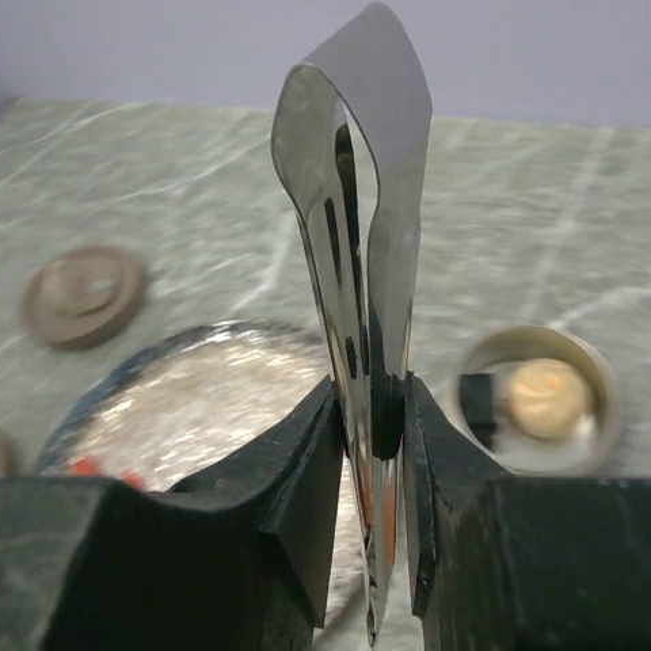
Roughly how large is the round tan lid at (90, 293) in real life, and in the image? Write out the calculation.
Physical size ≈ 11.5 cm
Opposite edges: (26, 326), (142, 268)
Size in pixels = √((142 − 26)² + (326 − 268)²) = 130 px
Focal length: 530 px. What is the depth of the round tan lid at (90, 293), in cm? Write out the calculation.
Depth = focal length × physical size / size in pixels = 530 × 11.5 / 130 = 46.9 cm
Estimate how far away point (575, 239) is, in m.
0.496
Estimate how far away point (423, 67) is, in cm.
58.0
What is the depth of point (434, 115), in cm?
61.6
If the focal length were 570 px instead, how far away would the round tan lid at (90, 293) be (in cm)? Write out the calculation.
Depth = focal length × physical size / size in pixels = 570 × 11.5 / 130 = 50.4 cm
